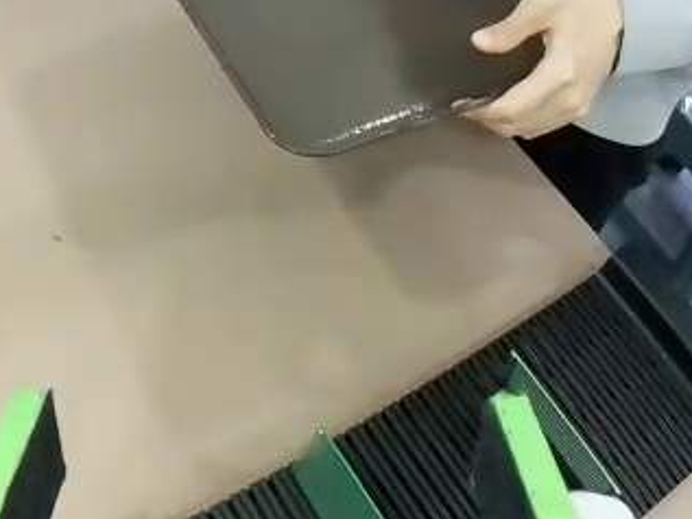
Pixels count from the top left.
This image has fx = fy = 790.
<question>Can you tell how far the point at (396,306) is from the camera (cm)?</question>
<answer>62.9 centimetres</answer>
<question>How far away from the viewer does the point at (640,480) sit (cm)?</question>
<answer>55.2 centimetres</answer>
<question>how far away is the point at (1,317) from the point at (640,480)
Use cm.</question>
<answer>51.5 centimetres</answer>
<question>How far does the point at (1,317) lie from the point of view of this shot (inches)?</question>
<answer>23.1 inches</answer>
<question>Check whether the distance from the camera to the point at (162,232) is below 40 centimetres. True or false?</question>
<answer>false</answer>
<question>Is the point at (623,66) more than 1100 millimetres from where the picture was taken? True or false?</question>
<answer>false</answer>
